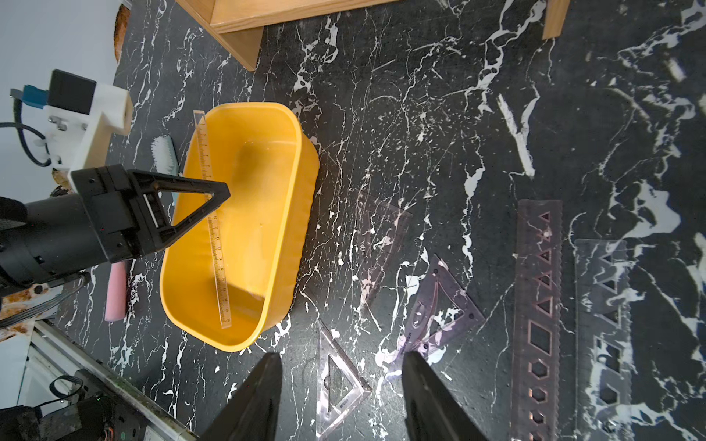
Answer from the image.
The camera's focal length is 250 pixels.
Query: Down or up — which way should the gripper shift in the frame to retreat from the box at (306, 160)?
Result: down
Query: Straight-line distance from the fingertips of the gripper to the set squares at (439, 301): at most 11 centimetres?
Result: no
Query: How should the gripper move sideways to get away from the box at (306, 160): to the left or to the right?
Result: right
